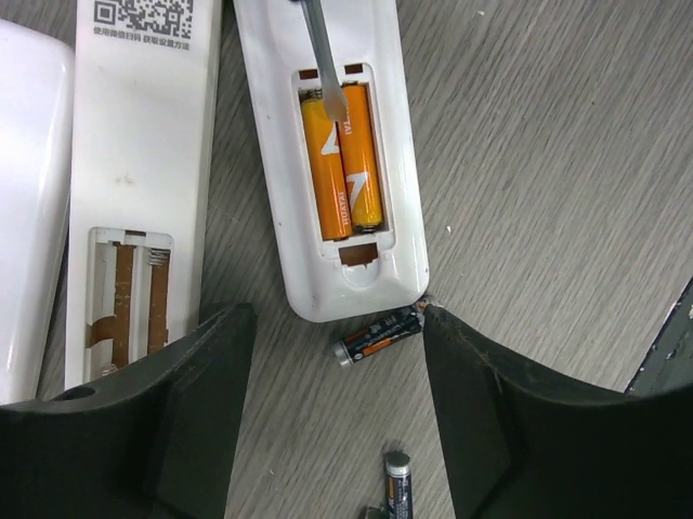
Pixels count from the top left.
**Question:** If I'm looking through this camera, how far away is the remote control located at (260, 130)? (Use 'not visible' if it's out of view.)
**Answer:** Estimated at 0.128m.

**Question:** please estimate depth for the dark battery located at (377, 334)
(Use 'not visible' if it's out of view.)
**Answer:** Depth: 0.156m.

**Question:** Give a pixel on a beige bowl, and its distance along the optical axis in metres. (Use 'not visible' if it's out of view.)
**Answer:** not visible

